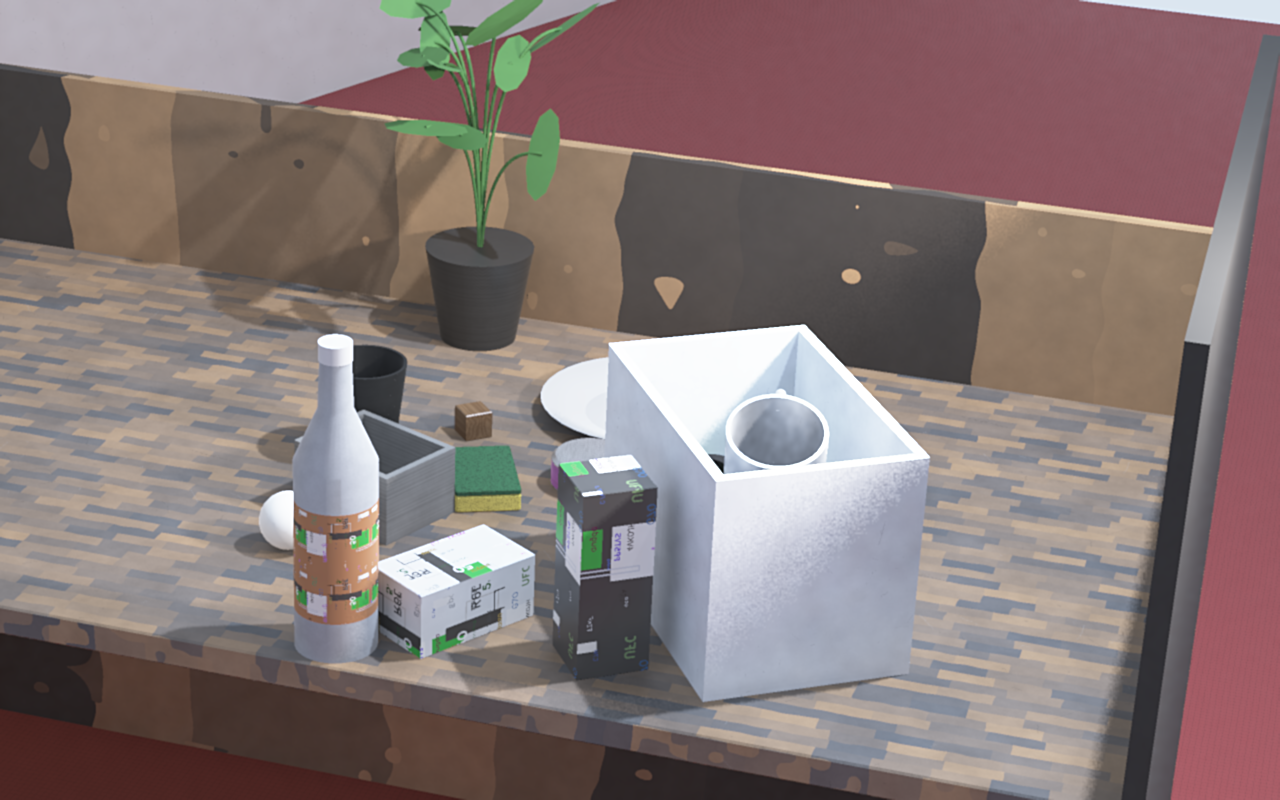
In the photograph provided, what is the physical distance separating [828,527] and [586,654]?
0.248 metres

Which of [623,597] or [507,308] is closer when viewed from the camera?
[623,597]

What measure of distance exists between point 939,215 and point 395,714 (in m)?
0.995

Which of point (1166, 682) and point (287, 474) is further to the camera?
point (287, 474)

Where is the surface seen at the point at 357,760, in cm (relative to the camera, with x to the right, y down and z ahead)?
(-36.3, 46.4, 355.7)

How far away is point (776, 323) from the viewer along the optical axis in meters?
3.152

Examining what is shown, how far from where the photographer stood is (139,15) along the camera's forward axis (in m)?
5.529

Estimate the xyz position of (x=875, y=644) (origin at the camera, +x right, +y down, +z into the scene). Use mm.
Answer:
(213, 221, 2501)

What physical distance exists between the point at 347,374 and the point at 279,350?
72.8 cm

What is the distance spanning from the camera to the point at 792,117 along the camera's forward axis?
6.030 meters

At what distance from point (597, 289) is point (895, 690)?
84.7cm

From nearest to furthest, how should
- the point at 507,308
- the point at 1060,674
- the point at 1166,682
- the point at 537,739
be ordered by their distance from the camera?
the point at 1166,682 < the point at 1060,674 < the point at 507,308 < the point at 537,739

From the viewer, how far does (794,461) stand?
8.254 ft

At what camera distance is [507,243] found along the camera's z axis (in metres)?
3.147

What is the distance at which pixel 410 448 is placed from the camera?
278.1 cm

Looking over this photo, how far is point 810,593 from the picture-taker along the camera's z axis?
245.5 cm

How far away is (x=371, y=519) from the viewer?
2.460 metres
